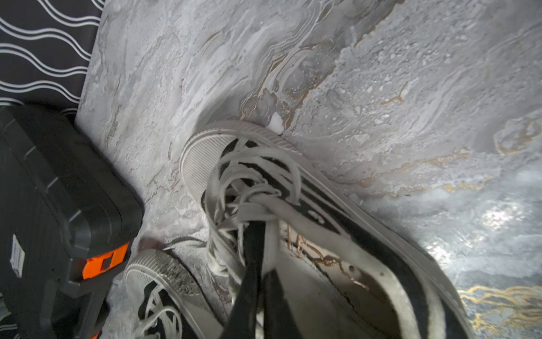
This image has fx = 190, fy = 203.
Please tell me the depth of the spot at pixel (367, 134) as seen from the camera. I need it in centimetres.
15.3 cm
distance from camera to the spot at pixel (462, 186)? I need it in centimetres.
13.2 cm
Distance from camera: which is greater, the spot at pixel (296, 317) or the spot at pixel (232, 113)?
the spot at pixel (232, 113)
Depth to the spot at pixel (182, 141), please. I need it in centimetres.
23.6 cm
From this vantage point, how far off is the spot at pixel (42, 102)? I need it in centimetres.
32.9 cm
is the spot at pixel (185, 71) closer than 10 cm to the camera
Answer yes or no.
no
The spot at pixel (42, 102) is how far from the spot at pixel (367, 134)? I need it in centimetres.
50.6 cm
